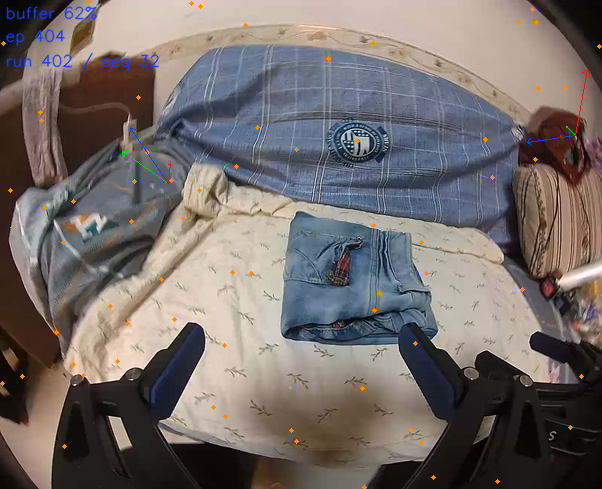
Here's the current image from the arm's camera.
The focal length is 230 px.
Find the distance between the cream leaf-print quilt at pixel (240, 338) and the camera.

around 0.264 m

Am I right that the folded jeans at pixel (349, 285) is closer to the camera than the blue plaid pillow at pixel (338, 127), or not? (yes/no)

yes

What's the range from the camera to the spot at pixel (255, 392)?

around 0.217 m

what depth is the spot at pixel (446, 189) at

around 0.514 m

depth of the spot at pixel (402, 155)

around 0.509 m

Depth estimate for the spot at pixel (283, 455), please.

around 0.176 m

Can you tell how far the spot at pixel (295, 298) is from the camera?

around 0.264 m

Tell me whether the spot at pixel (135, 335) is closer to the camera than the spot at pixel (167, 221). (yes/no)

yes

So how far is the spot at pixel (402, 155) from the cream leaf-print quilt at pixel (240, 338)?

around 0.550 m

